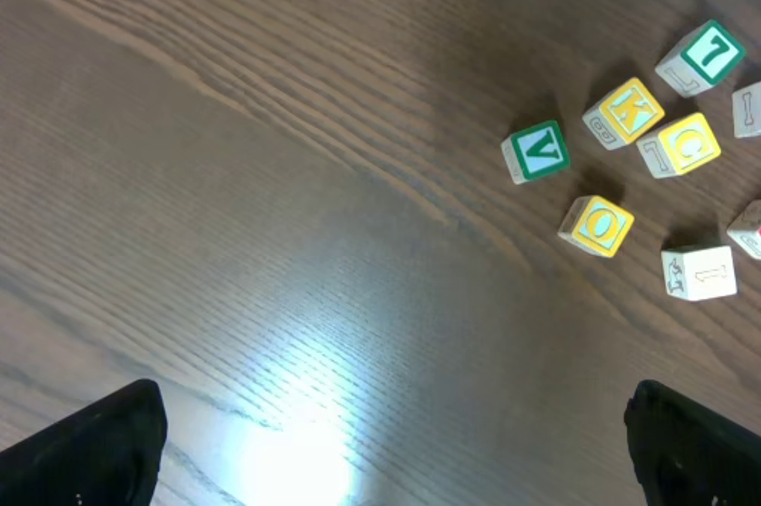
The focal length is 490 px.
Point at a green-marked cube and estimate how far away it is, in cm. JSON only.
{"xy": [533, 148], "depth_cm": 29.6}
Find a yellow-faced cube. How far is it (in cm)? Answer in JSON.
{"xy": [597, 223], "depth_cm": 29.7}
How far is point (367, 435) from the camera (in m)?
0.34
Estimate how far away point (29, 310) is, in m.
0.34
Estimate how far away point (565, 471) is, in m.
0.33
